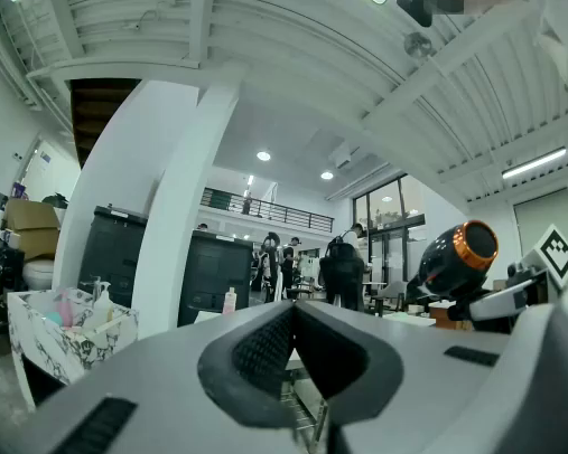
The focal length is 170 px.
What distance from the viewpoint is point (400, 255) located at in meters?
4.732

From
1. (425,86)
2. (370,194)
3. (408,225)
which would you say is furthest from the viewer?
(370,194)

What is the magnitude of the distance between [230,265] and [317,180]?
6.049 m

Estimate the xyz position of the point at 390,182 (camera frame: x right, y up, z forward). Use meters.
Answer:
(3.967, 1.623, 5.484)

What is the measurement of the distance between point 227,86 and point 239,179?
542.3 cm

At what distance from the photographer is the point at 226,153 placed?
559.0 centimetres

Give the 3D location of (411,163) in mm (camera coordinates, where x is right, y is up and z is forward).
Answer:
(1803, 880, 1921)

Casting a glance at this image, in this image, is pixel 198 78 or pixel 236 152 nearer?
pixel 198 78

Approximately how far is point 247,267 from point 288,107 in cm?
155.9

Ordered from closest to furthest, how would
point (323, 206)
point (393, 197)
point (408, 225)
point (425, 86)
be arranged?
1. point (425, 86)
2. point (408, 225)
3. point (393, 197)
4. point (323, 206)

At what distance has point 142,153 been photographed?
4.592 ft

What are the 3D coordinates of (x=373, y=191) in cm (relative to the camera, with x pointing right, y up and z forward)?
(365.8, 141.9, 625.6)

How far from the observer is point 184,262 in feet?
3.207

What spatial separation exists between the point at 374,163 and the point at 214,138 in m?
5.781

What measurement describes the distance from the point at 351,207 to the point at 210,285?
24.013 ft

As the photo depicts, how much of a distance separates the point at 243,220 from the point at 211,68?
5205 mm

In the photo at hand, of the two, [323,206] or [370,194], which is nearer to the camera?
[370,194]

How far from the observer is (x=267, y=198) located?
21.766 feet

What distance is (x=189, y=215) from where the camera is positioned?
902mm

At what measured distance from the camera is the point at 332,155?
5.284 meters

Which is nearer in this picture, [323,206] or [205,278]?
[205,278]

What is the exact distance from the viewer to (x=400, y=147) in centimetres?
183.3

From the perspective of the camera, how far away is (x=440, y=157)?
74.23 inches
